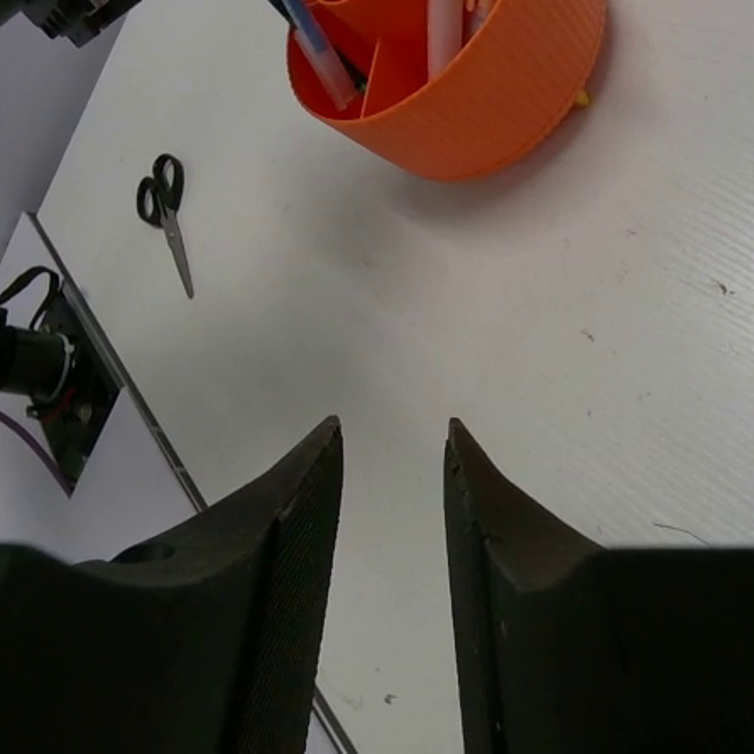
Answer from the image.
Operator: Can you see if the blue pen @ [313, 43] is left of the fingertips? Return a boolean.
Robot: true
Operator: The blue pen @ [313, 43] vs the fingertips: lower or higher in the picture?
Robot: higher
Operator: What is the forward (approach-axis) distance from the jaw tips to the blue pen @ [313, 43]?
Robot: about 240 mm
